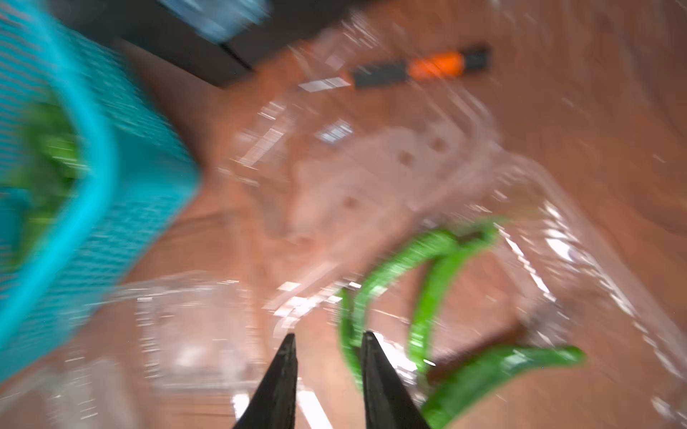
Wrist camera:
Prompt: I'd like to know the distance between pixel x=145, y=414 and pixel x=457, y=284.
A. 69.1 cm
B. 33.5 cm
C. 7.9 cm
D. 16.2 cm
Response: B

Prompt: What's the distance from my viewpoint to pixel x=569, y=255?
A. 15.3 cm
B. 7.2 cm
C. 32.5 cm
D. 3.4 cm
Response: A

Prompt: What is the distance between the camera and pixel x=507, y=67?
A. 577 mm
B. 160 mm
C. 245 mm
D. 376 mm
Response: B

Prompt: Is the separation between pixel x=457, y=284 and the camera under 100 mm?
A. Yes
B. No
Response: B

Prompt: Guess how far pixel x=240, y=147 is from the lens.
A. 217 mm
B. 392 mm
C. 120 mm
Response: A

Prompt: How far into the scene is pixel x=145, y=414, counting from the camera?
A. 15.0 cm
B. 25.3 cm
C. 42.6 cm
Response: B

